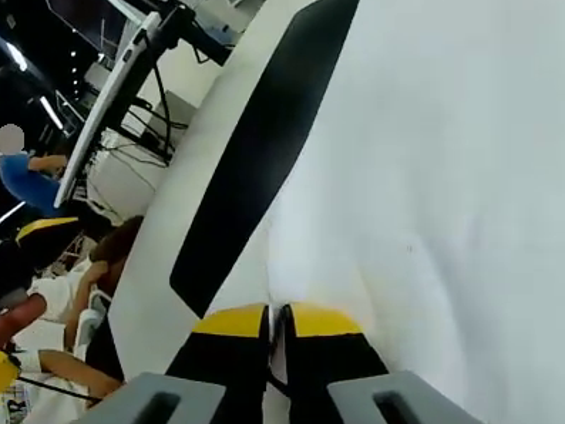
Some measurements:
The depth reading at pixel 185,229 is 25.6 cm.
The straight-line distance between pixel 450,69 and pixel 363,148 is 5.8 cm.
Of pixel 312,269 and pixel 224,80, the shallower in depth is pixel 312,269.
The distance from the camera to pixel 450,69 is 11.1 cm.
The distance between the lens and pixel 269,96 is 24.2 cm.
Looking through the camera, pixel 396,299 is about 9.5 cm away.
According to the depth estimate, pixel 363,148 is 13.8 cm from the camera.
